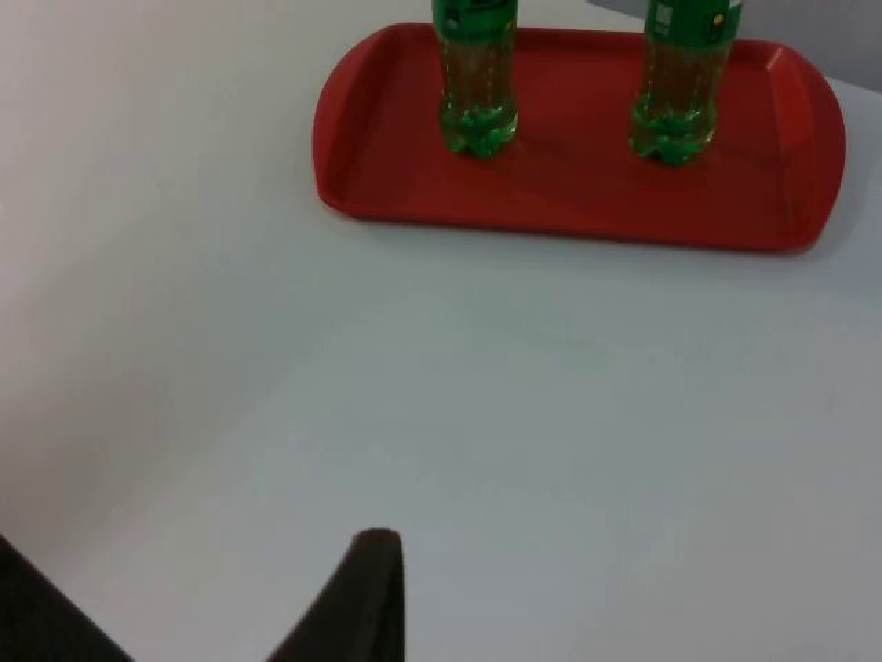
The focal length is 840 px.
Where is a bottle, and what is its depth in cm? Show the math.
Pixel: (691, 33)
Edge pixels: (644, 70), (718, 84)
Apparent size = √((718 - 644)² + (84 - 70)²) = 75 px
Real size ≈ 5.2 cm
Depth = focal length × real size / apparent size = 840 × 5.2 / 75 = 58.2 cm
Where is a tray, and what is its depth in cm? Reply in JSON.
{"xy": [761, 192], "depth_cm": 60.1}
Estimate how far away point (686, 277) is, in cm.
55.3
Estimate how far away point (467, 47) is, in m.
0.571
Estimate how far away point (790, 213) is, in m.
0.583
